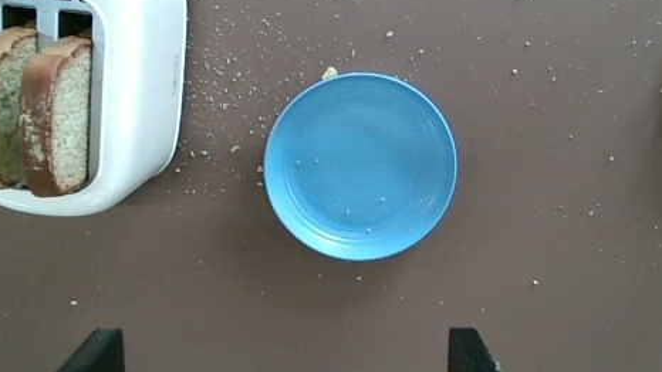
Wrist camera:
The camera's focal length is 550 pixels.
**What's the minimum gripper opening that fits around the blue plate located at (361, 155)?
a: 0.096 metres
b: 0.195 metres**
b

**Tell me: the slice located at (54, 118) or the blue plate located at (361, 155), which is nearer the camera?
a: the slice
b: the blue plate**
a

